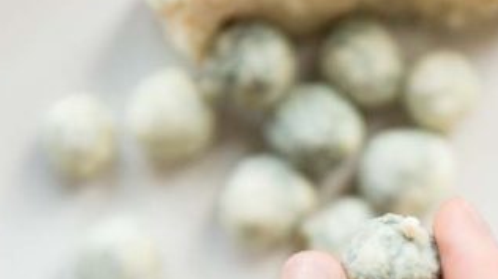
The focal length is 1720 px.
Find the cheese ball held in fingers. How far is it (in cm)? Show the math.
Position in the image: (393, 262)
Opposite edges: (344, 254), (438, 270)
Span in pixels = sqrt((438 - 344)^2 + (270 - 254)^2) = 95 px
Physical span ≈ 1.8 cm
Distance from the camera = focal length * physical span / span in pixels = 1720 * 1.8 / 95 = 32.6 cm
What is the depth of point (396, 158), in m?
0.412
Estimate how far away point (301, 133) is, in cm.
41.1
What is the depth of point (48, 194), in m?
0.418
